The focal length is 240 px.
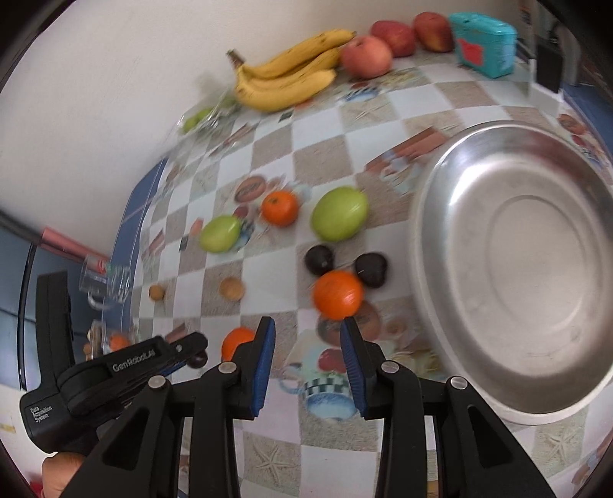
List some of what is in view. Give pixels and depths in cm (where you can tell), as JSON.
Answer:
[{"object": "steel bowl", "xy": [528, 268]}, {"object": "orange", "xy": [337, 294], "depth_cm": 15.8}]

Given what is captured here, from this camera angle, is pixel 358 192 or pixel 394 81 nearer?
pixel 358 192

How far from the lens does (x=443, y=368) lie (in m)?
0.13

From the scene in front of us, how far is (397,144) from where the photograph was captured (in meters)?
0.20

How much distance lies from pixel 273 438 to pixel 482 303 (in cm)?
20.8

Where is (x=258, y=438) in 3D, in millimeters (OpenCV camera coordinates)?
(-45, 169, 177)

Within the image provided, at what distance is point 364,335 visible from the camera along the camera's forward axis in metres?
0.17

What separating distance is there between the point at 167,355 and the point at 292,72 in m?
0.42

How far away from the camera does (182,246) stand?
0.32 metres

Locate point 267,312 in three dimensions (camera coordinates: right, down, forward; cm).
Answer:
(-3.6, 4.6, 21.6)

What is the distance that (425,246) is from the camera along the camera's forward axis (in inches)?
5.58

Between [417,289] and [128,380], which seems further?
[417,289]

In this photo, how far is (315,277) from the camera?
204 mm

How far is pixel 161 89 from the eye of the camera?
34.7cm

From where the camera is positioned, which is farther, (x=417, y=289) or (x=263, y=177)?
(x=263, y=177)

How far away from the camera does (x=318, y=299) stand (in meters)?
0.17

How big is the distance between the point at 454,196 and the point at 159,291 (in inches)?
14.97

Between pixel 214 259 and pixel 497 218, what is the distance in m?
0.30
